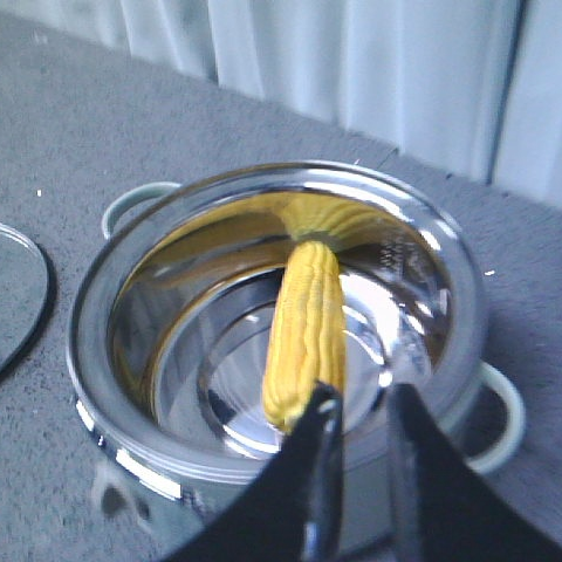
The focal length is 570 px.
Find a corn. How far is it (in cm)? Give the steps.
Position in the image: (307, 333)
Edge pixels: (270, 332), (344, 343)
Span in pixels = √((344 - 270)² + (343 - 332)²) = 75 px
Physical span ≈ 4.8 cm
Depth = focal length · physical span / span in pixels = 570 · 4.8 / 75 = 36.5 cm
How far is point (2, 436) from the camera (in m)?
0.419
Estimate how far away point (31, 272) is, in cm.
53.3
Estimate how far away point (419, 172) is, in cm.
63.6
